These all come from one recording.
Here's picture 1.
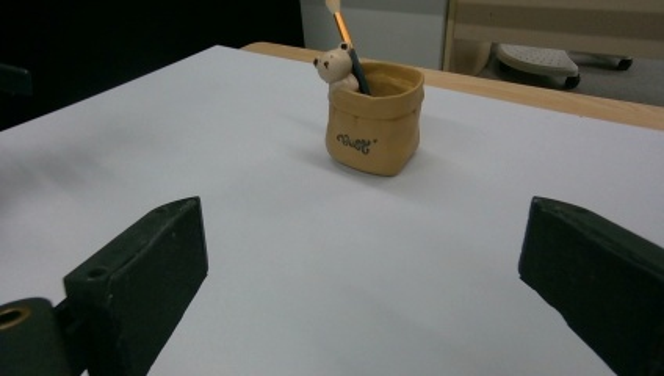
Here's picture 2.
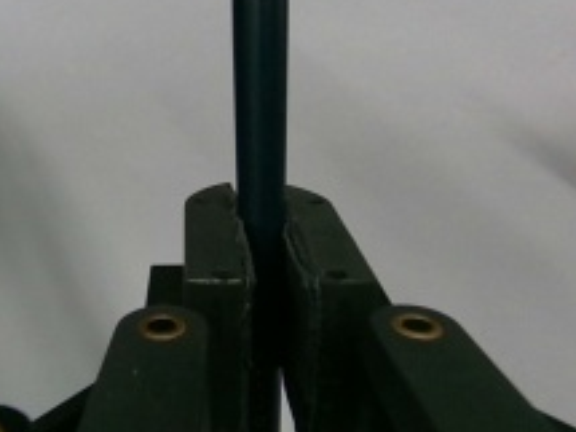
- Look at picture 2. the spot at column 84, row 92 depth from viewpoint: 26.3 cm
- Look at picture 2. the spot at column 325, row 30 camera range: 31.5 cm
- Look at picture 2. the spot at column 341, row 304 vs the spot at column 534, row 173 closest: the spot at column 341, row 304
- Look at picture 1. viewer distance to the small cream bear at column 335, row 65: 25.7 cm
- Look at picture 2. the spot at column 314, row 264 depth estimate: 7.8 cm
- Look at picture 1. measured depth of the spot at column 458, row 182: 28.3 cm
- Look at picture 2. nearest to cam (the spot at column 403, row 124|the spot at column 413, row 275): the spot at column 413, row 275
